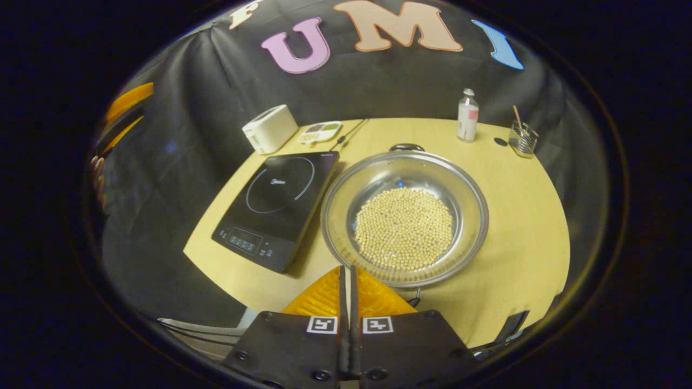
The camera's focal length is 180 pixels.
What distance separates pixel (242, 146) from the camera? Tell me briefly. Pixel (242, 146) is at a depth of 74.2cm.
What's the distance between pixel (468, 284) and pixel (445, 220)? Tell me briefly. From pixel (468, 284) to pixel (445, 220) it is 14.2cm.
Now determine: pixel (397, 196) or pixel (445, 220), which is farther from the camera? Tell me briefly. Given pixel (397, 196) and pixel (445, 220), the farther one from the lens is pixel (397, 196).
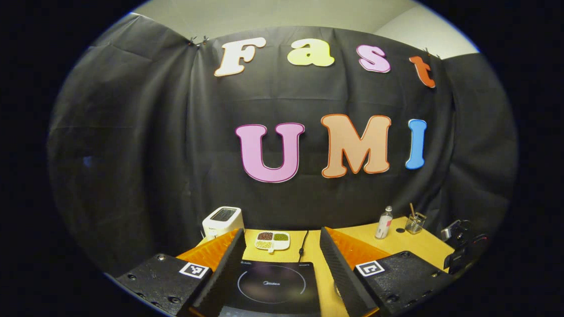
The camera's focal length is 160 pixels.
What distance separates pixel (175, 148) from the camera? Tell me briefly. Pixel (175, 148) is at a depth of 65.3cm.
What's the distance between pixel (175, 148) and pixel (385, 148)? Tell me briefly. From pixel (175, 148) to pixel (385, 148) it is 99.2cm.
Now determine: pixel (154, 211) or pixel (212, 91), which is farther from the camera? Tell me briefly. Given pixel (154, 211) and pixel (212, 91), the farther one from the lens is pixel (212, 91).
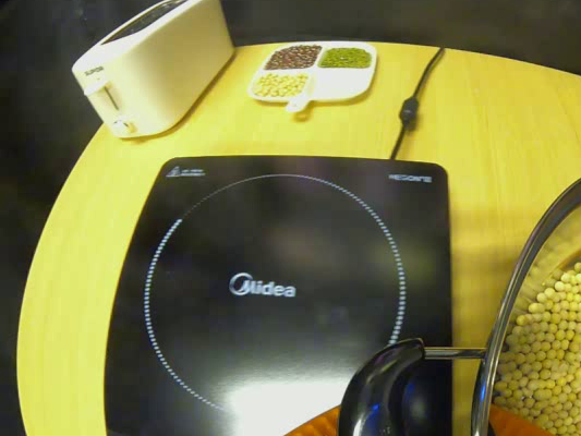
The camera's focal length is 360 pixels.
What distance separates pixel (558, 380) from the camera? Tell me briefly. Pixel (558, 380) is at a depth of 11.4cm.
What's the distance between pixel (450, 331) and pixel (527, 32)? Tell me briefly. From pixel (450, 331) to pixel (527, 32) it is 47.1cm.
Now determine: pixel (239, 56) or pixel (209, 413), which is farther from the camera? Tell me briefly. Given pixel (239, 56) and pixel (209, 413), the farther one from the lens is pixel (239, 56).
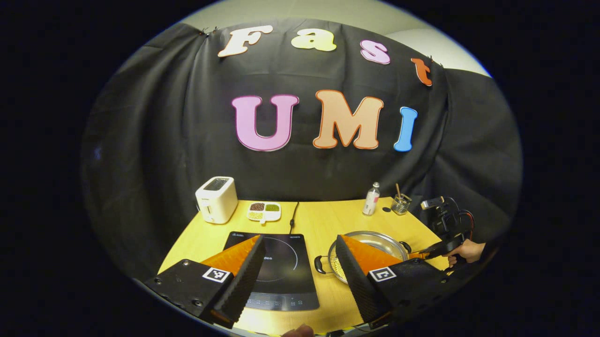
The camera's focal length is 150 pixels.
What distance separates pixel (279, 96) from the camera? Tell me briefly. Pixel (279, 96) is at a depth of 55.1cm.
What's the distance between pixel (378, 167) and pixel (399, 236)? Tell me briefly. From pixel (378, 167) to pixel (399, 236) it is 42.3cm.
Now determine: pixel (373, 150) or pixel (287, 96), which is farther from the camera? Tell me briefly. Given pixel (373, 150) and pixel (287, 96), the farther one from the lens is pixel (373, 150).
